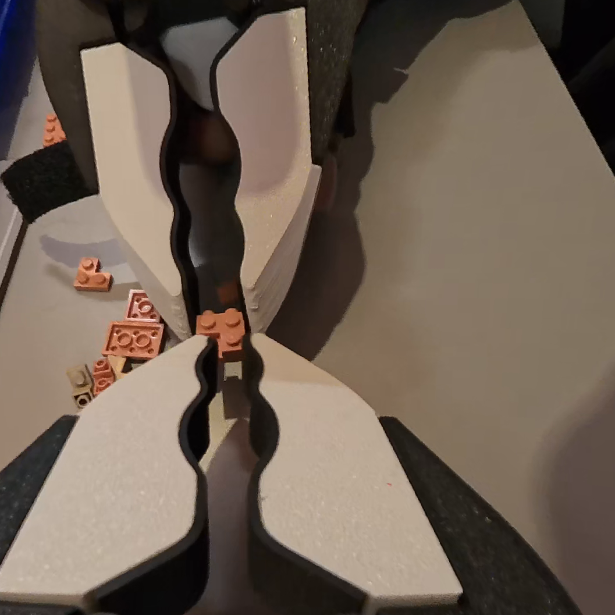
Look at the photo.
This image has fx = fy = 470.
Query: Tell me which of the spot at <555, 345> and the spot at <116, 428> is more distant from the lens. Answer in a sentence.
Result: The spot at <555, 345> is deeper.
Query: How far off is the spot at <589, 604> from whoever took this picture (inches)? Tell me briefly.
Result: Around 5.7 inches.
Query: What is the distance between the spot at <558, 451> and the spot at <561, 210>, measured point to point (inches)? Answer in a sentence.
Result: My estimate is 4.3 inches.
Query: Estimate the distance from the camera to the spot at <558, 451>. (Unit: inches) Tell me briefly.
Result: 6.7 inches.
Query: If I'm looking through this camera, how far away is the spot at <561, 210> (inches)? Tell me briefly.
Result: 9.1 inches from the camera.
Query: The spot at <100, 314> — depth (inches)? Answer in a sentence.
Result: The depth is 7.7 inches.
